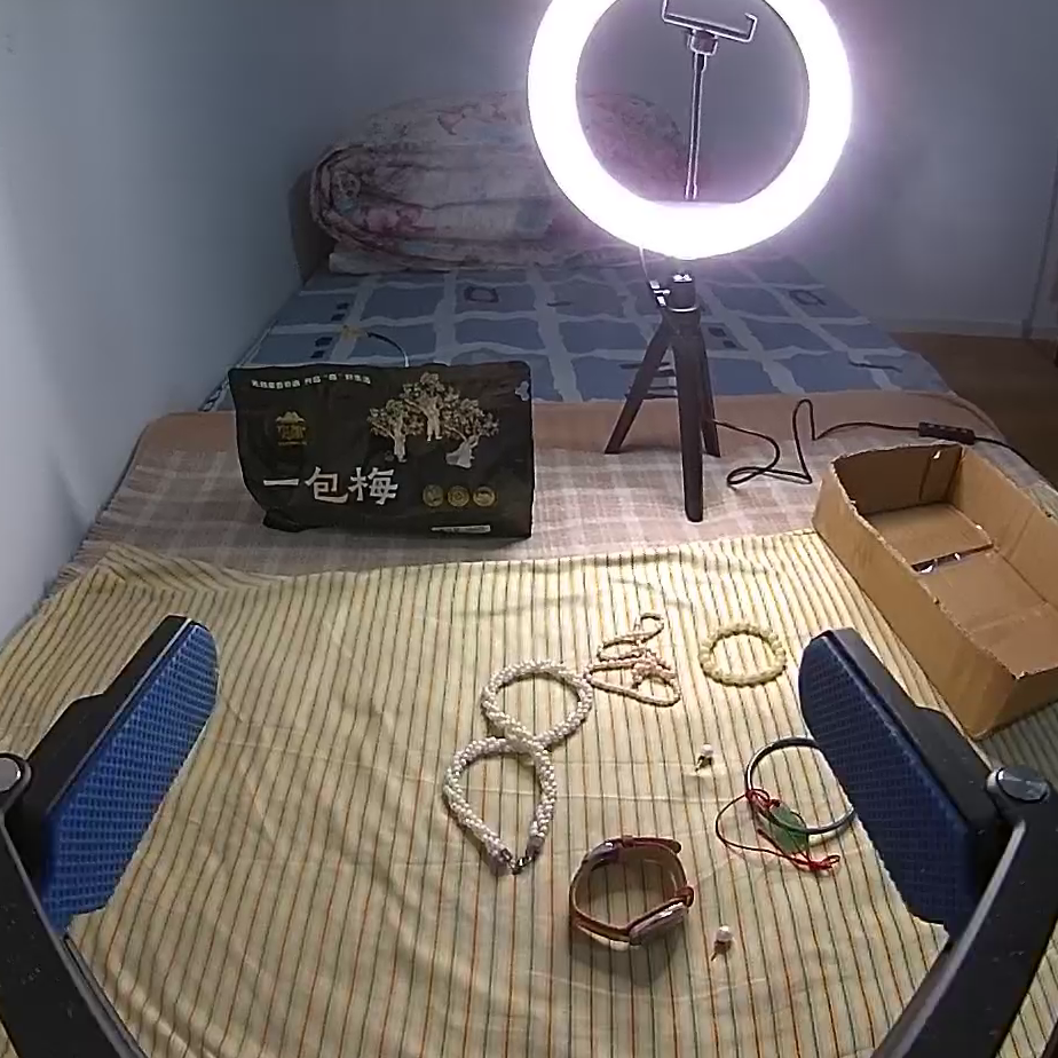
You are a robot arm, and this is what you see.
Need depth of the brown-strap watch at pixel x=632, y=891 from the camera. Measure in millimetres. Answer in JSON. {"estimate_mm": 298}
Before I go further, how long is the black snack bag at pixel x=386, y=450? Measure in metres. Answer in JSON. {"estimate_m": 0.24}
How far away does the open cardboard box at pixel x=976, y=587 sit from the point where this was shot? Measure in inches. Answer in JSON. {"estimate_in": 18}
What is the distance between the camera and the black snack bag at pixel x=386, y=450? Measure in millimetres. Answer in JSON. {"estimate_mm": 545}
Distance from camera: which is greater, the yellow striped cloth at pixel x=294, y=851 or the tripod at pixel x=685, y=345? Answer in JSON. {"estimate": "tripod"}
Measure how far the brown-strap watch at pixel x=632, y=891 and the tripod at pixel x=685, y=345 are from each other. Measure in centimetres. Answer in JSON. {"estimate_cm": 42}
